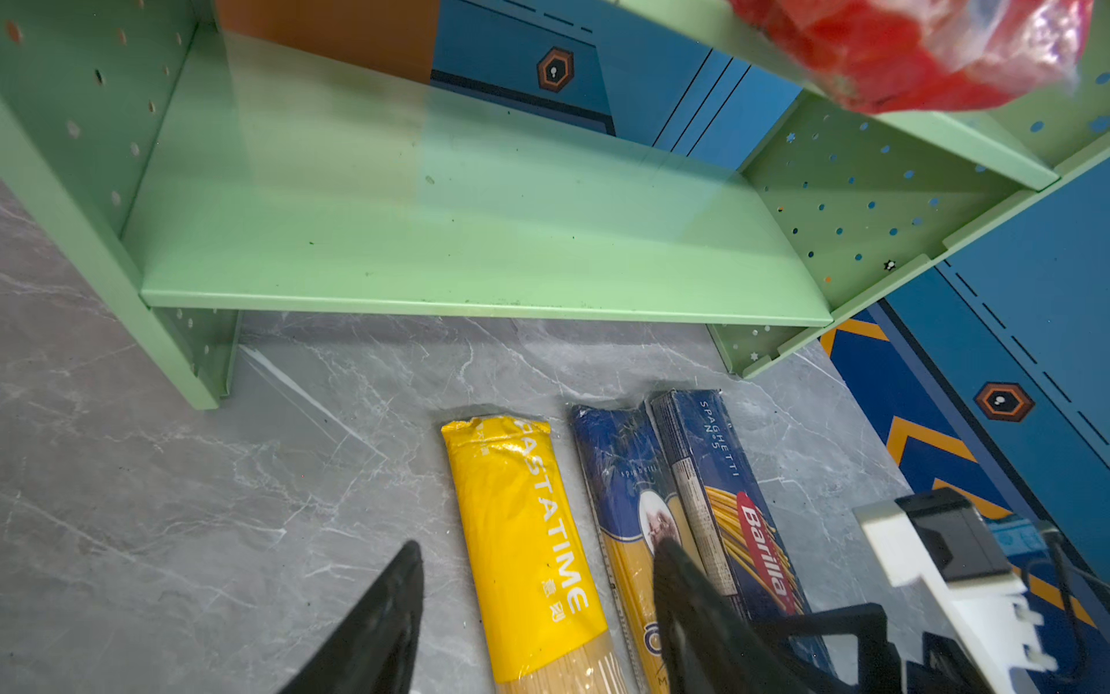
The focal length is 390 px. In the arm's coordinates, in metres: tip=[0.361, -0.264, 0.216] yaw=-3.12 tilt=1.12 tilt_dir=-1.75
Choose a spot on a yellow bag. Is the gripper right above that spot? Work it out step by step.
Yellow bag: pixel (549, 642)
Where the gripper would land: (414, 610)
Error right in the image ≈ 0.077 m
Error up in the image ≈ -0.016 m
Image right, in the arm's axes = (cos(yaw), sin(yaw)) = (cos(-3.12), sin(-3.12)) = (-1.000, -0.022)
Image up, in the arm's axes = (-sin(yaw), cos(yaw)) = (0.022, -1.000)
Move = error right × image right + error up × image up = 0.077 × (-1.000, -0.022) + (-0.016) × (0.022, -1.000) = (-0.077, 0.014) m
Goal = tip + move = (0.361, -0.264) + (-0.077, 0.014) = (0.284, -0.250) m
Length of the move = √((-0.077)² + 0.014²) = 0.078 m
Lined up (within 0.02 m)? 0.078 ≥ 0.02, so no
